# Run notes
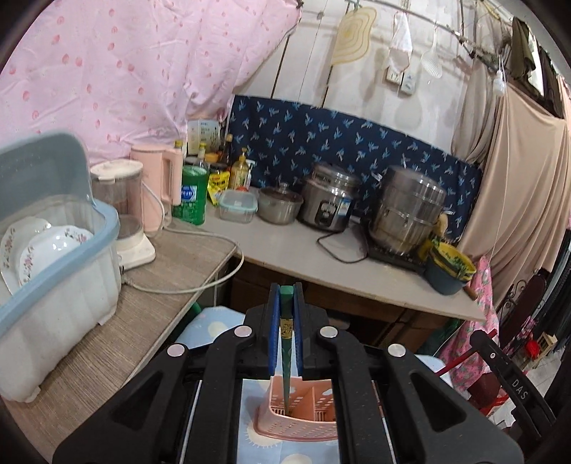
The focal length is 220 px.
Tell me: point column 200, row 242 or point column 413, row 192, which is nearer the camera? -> I'd say point column 200, row 242.
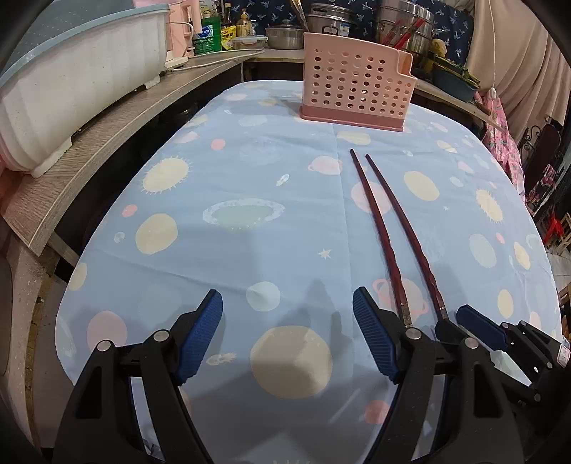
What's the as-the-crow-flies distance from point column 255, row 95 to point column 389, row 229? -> 37.3 cm
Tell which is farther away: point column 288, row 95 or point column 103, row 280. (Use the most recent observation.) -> It would be point column 288, row 95.
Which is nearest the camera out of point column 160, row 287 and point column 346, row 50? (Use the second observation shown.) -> It looks like point column 160, row 287 is nearer.
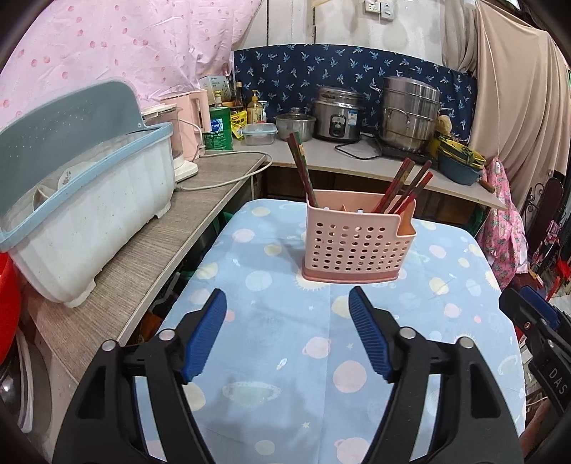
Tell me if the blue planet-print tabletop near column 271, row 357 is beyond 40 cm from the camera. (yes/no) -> no
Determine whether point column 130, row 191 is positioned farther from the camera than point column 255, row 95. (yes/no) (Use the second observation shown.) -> no
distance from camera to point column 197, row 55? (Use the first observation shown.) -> Estimated at 61.1 cm.
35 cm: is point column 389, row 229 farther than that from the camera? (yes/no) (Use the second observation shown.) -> no
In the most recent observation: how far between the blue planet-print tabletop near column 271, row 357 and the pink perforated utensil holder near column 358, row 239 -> Around 21.1 cm.
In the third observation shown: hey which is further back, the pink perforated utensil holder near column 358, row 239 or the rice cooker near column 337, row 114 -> The rice cooker is deeper.
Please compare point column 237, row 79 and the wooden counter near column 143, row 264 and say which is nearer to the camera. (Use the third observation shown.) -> The wooden counter near column 143, row 264 is nearer the lens.
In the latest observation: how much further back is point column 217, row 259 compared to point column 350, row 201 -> by 6.9 cm
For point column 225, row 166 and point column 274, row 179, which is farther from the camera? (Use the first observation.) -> My answer is point column 274, row 179.
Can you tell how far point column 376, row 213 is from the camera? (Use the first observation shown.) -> The camera is 83.7 cm from point column 376, row 213.
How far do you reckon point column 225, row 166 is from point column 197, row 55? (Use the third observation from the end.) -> 52.1 cm
